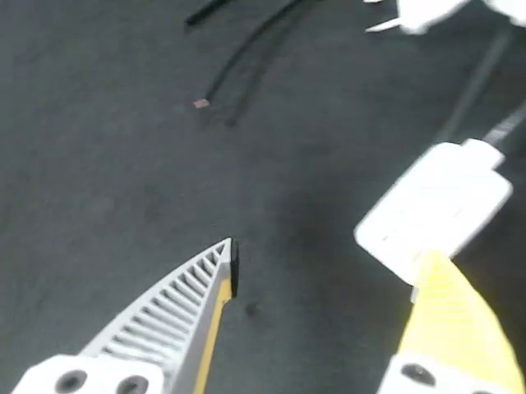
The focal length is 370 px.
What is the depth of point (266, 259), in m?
0.16
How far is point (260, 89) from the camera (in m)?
0.17
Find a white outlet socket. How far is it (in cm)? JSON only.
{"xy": [436, 213], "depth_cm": 13.6}
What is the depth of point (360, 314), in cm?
15.4
